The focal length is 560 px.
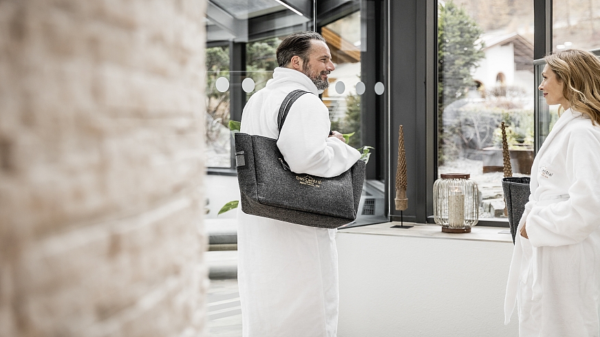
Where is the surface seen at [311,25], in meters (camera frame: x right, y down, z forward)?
(0.06, -0.81, 3.11)

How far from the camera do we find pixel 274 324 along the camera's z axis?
2023 mm

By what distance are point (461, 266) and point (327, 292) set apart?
1090 millimetres

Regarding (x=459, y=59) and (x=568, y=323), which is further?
(x=459, y=59)

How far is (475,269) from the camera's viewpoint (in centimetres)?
287

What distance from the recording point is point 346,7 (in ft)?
10.5

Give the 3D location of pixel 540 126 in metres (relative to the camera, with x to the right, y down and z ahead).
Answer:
(1.31, -0.23, 3.02)

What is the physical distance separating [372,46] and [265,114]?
1.54 m

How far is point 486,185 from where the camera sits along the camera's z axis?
3.25m

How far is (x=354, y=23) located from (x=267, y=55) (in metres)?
0.61

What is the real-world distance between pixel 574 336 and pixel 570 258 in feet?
0.95

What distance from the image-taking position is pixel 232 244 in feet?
10.3

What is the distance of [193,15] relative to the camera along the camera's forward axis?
1.08 ft

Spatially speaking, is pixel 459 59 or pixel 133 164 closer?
pixel 133 164

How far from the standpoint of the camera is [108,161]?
0.25m

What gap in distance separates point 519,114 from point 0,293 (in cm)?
330

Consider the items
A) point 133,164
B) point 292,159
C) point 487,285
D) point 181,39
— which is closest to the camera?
point 133,164

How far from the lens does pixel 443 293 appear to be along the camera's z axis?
2.93m

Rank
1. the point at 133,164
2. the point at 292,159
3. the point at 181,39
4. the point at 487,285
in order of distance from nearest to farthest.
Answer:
the point at 133,164, the point at 181,39, the point at 292,159, the point at 487,285

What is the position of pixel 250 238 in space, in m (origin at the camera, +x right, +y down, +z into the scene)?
(-0.18, 0.26, 2.06)

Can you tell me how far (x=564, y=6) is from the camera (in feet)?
10.1

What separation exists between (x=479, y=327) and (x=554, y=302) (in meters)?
0.88

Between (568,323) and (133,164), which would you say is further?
(568,323)
